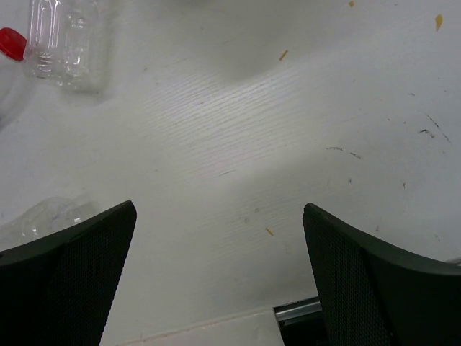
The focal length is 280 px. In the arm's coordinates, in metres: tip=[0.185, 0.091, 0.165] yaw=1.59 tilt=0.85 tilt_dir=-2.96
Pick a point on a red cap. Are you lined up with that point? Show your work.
Red cap: at (11, 43)
Where the gripper would land if it went straight down: (251, 185)
Gap right in the picture ≈ -0.251 m
Gap up in the picture ≈ 0.148 m
Picture right, in the arm's axes = (cos(yaw), sin(yaw)) = (cos(1.59), sin(1.59)) = (-0.019, 1.000)
Picture up, in the arm's axes = (-sin(yaw), cos(yaw)) = (-1.000, -0.019)
Move = gap right * picture right + gap up * picture up = -0.251 * (-0.019, 1.000) + 0.148 * (-1.000, -0.019) = (-0.143, -0.254) m
New position = tip + move = (0.185, 0.091) + (-0.143, -0.254) = (0.042, -0.163) m
Distance to move = sqrt((-0.143)^2 + (-0.254)^2) = 0.291 m
Lined up (within 0.02 m)? 0.291 >= 0.02, so no
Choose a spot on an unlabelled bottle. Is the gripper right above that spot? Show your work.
Unlabelled bottle: at (65, 40)
Where the gripper would land if it went straight down: (251, 185)
Gap right in the picture ≈ -0.219 m
Gap up in the picture ≈ 0.166 m
Picture right, in the arm's axes = (cos(yaw), sin(yaw)) = (cos(1.59), sin(1.59)) = (-0.019, 1.000)
Picture up, in the arm's axes = (-sin(yaw), cos(yaw)) = (-1.000, -0.019)
Move = gap right * picture right + gap up * picture up = -0.219 * (-0.019, 1.000) + 0.166 * (-1.000, -0.019) = (-0.162, -0.222) m
New position = tip + move = (0.185, 0.091) + (-0.162, -0.222) = (0.023, -0.131) m
Distance to move = sqrt((-0.162)^2 + (-0.222)^2) = 0.275 m
Lined up (within 0.02 m)? 0.275 >= 0.02, so no
